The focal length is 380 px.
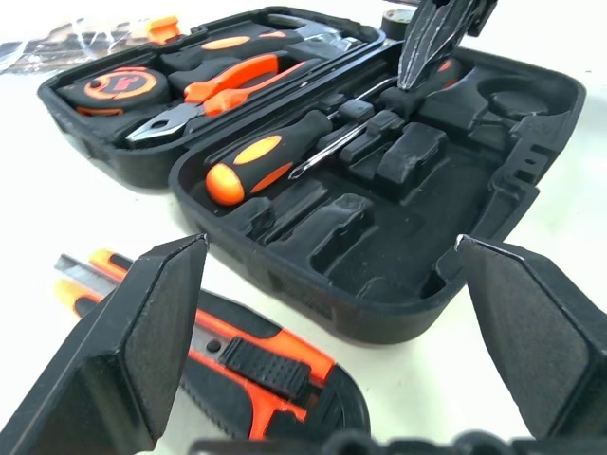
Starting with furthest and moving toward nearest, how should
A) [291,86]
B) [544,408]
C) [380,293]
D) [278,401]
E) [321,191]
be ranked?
1. [291,86]
2. [321,191]
3. [380,293]
4. [278,401]
5. [544,408]

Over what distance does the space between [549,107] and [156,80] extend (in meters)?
0.264

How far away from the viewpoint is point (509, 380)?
7.8 cm

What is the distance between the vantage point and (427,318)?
0.414 feet

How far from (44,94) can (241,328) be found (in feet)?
0.708

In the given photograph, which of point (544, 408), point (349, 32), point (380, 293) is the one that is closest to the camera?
point (544, 408)

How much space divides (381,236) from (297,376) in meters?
0.085

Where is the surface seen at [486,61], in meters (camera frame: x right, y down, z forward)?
(0.132, -0.121, 0.268)

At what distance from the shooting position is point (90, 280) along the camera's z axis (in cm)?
15.7

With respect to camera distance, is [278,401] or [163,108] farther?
[163,108]

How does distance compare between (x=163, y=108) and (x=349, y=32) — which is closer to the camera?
(x=163, y=108)

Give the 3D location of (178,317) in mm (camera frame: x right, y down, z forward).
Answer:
(-27, 19, 80)

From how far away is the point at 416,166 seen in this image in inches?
7.57

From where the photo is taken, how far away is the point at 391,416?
0.404 feet

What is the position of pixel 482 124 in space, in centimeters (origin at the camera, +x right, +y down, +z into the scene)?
(11.0, -6.4, 22.8)

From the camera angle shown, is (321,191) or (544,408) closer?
(544,408)

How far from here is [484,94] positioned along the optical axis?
252mm

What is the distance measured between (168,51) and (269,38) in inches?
3.29

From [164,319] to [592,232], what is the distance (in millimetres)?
197

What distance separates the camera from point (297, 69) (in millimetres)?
257

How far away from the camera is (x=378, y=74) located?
0.916ft

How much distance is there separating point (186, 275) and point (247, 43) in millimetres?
271

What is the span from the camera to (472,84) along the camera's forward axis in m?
0.249
